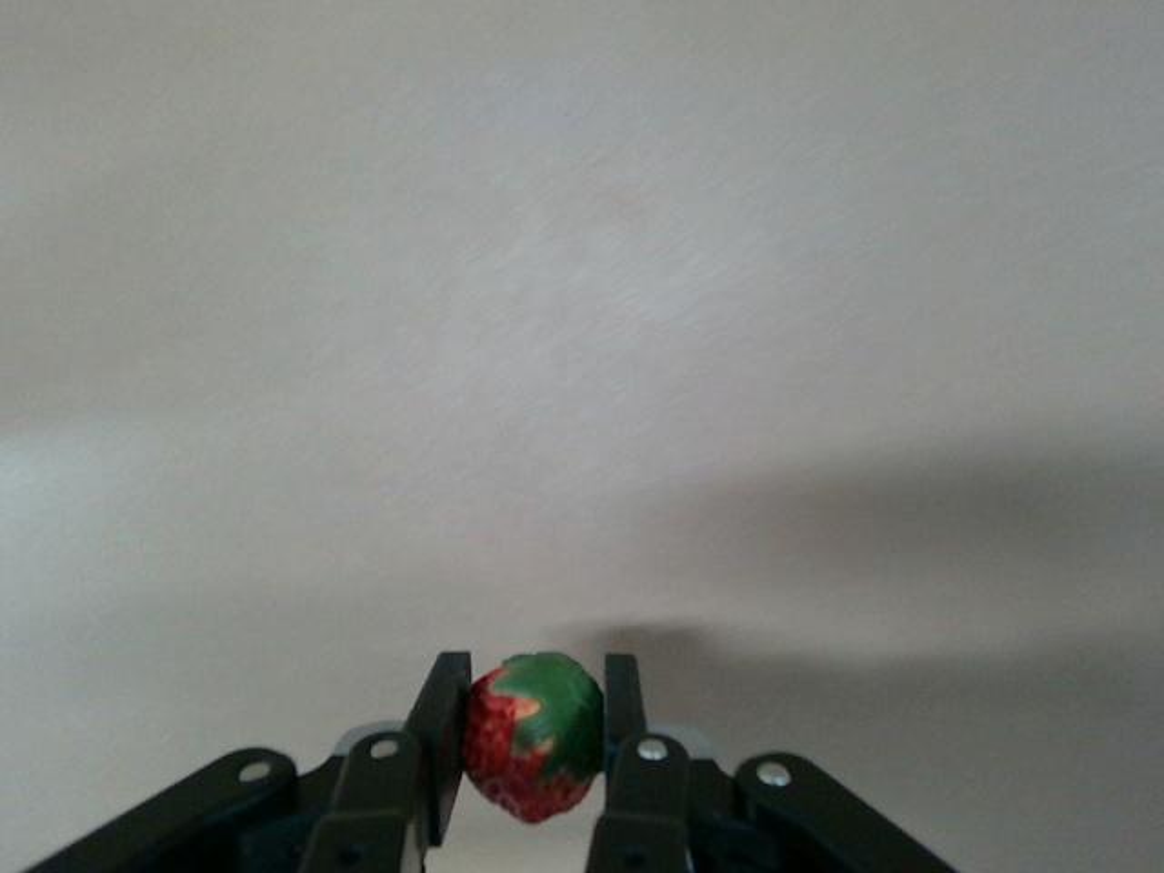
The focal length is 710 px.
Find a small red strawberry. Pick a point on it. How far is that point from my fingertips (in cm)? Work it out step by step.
Where the fingertips would meet: at (540, 695), depth ≈ 16.4 cm
Small red strawberry: at (531, 750), depth ≈ 13.3 cm
Ahead = object depth - fingertip depth = 13.3 - 16.4 = -3.1 cm
Right of the fingertips ≈ 0.0 cm
Down from the fingertips ≈ -0.1 cm
Straight-line distance = sqrt(ahead^2 + right^2 + down^2) = sqrt((-3.1)^2 + 0.0^2 + (-0.1)^2) = 3.1 cm
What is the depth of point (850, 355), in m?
0.176
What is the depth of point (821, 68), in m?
0.173
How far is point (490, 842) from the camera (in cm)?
21.5
